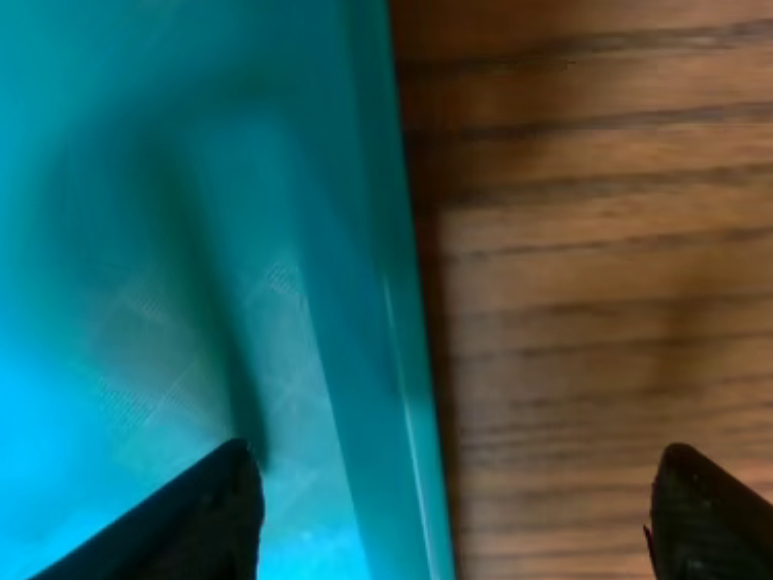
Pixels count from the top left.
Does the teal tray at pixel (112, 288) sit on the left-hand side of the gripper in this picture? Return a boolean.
True
